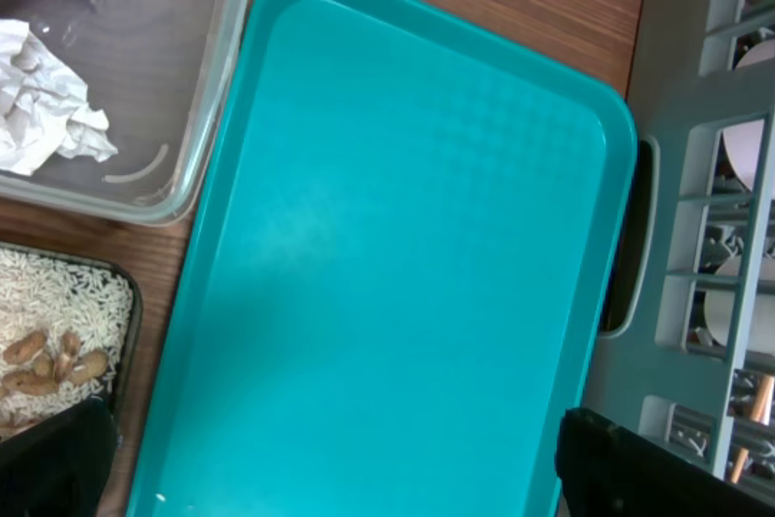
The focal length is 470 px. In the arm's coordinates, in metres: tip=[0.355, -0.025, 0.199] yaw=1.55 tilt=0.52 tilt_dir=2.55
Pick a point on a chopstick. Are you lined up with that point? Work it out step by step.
Chopstick: pixel (761, 407)
Where the gripper would land: (237, 304)
Gap right in the image ~ 0.325 m
Gap up in the image ~ -0.063 m
Image right, in the arm's axes = (cos(yaw), sin(yaw)) = (cos(1.55), sin(1.55)) = (0.021, 1.000)
Image up, in the arm's axes = (-sin(yaw), cos(yaw)) = (-1.000, 0.021)
Move = gap right * image right + gap up * image up = 0.325 * (0.021, 1.000) + (-0.063) * (-1.000, 0.021) = (0.070, 0.324) m
New position = tip + move = (0.355, -0.025) + (0.070, 0.324) = (0.425, 0.299) m
Length of the move = sqrt(0.070**2 + 0.324**2) = 0.331 m
Lined up (within 0.02 m)? 0.331 >= 0.02, so no
